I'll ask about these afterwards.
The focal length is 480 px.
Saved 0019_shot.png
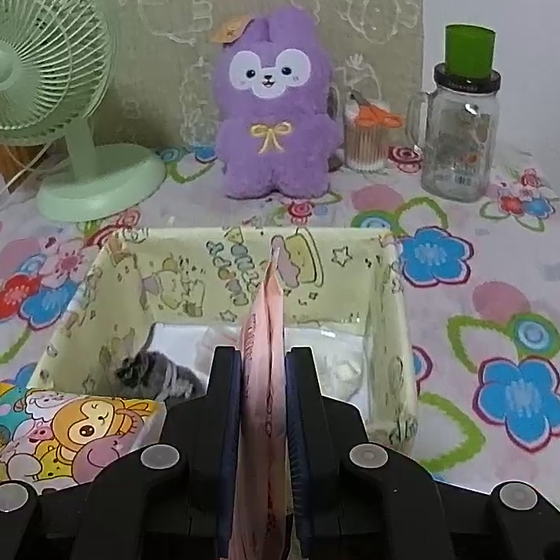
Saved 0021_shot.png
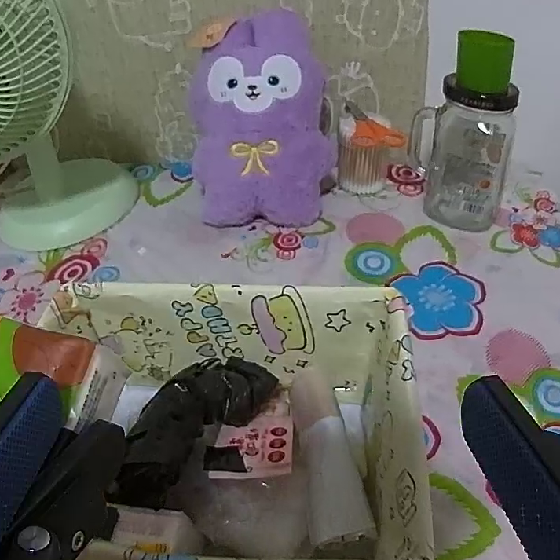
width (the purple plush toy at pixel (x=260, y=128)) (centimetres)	12.9
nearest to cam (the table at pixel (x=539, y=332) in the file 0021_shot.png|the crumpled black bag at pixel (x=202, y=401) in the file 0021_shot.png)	crumpled black bag
